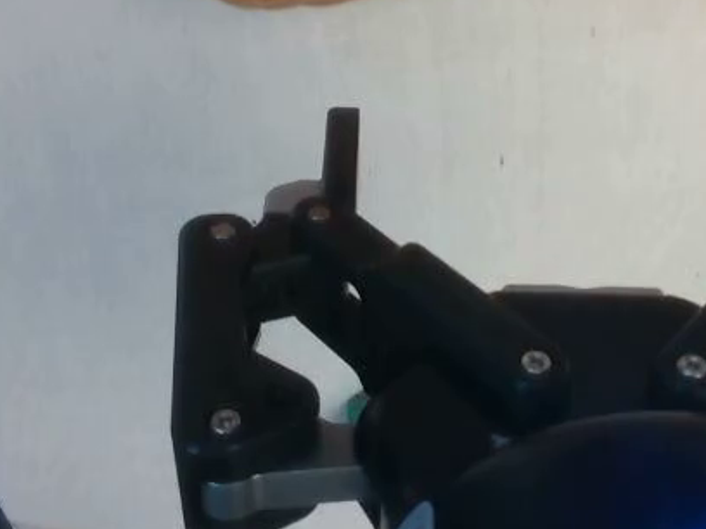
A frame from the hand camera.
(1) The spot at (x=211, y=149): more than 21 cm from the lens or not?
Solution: yes
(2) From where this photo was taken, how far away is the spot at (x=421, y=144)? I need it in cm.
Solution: roughly 45.0 cm
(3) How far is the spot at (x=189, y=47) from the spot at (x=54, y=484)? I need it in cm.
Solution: roughly 29.8 cm
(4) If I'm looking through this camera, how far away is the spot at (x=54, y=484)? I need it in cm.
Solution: roughly 60.3 cm
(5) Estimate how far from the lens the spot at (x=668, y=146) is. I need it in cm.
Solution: roughly 45.3 cm
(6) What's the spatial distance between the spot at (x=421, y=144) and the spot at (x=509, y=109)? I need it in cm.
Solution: roughly 4.0 cm
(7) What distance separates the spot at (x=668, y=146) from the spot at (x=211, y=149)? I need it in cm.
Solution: roughly 19.7 cm
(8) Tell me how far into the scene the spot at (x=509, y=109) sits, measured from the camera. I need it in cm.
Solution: roughly 43.9 cm
